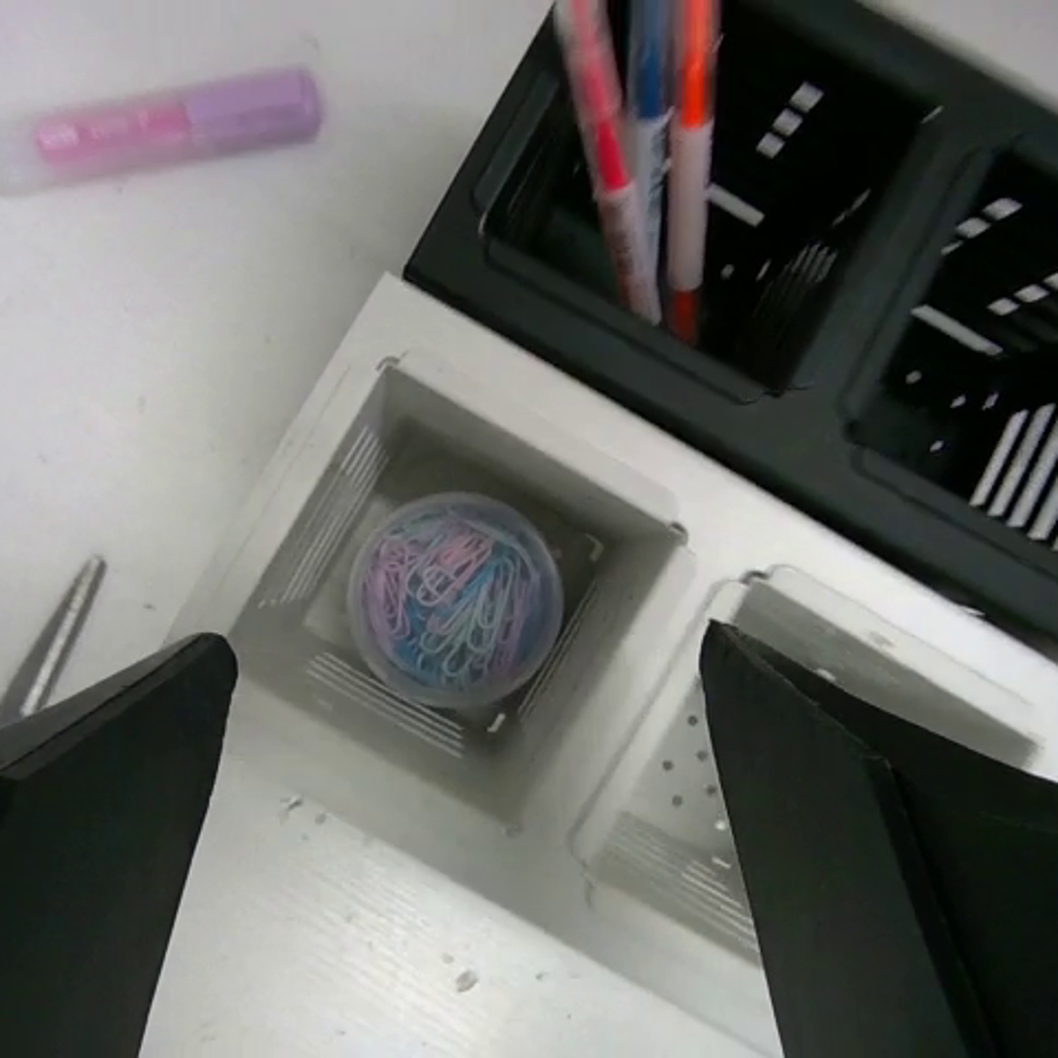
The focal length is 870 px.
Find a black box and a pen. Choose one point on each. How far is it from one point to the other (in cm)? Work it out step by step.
Black box: at (944, 358), depth ~ 28.9 cm
Pen: at (596, 93), depth ~ 18.9 cm
Gap across the image ~ 13.3 cm
Depth gap = 28.9 - 18.9 = 10.0 cm
Distance = sqrt(gap across the image**2 + depth gap**2) = sqrt(13.3**2 + 10.0**2) = 16.6 cm
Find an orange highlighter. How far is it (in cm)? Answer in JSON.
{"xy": [691, 175], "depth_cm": 21.9}
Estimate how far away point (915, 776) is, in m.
0.081
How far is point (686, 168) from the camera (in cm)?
21.8
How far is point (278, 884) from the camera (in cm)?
31.1
